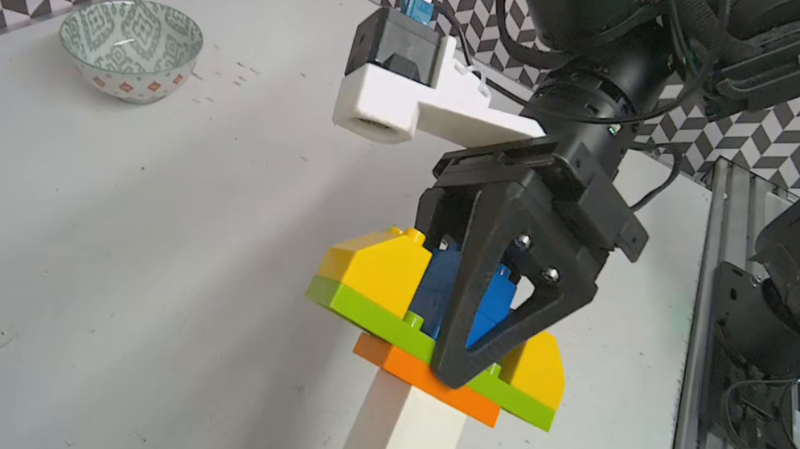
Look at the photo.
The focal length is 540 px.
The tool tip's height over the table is 24.5 centimetres.
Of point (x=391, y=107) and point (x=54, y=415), point (x=391, y=107) is higher.
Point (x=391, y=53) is 22.8 centimetres above the table.
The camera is 34.4 centimetres above the table.
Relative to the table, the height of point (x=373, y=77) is 22.1 centimetres.
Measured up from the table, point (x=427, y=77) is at 22.1 centimetres.
